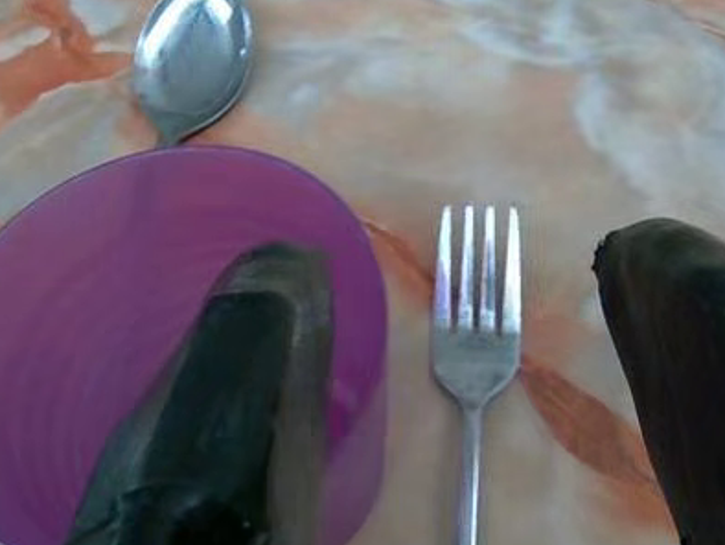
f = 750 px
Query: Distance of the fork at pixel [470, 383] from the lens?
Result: 18.3 cm.
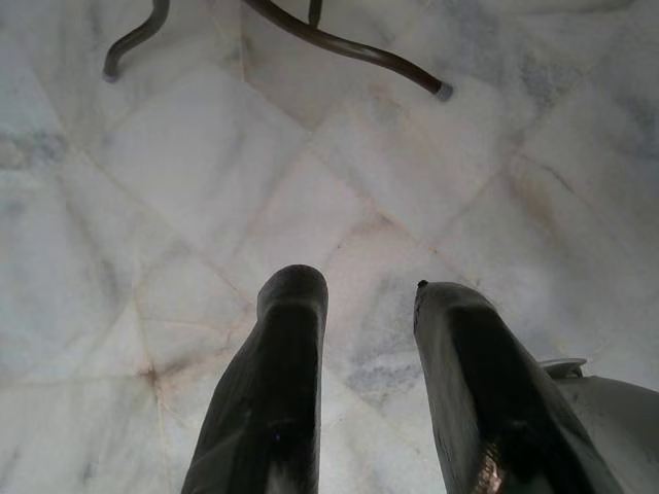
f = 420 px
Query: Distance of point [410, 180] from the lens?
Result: 66.5 cm.
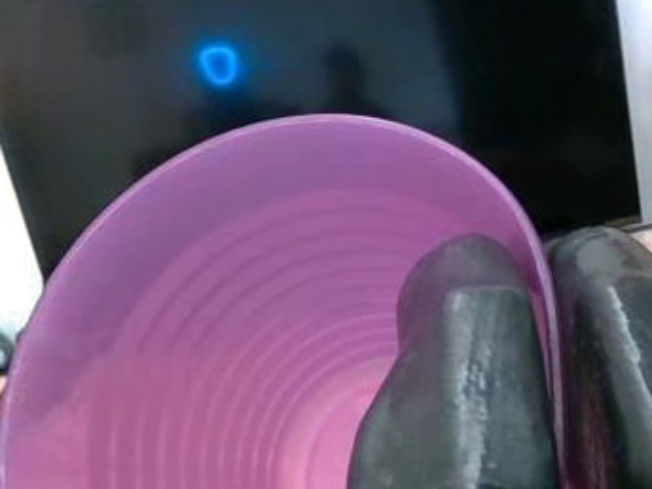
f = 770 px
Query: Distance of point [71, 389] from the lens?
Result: 11.2 cm.
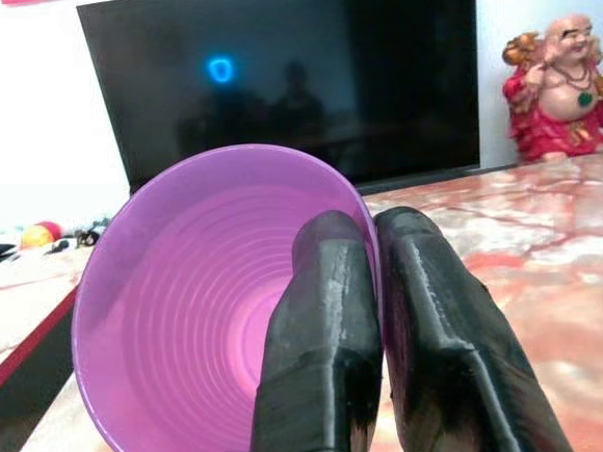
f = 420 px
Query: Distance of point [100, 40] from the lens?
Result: 108.2 cm.
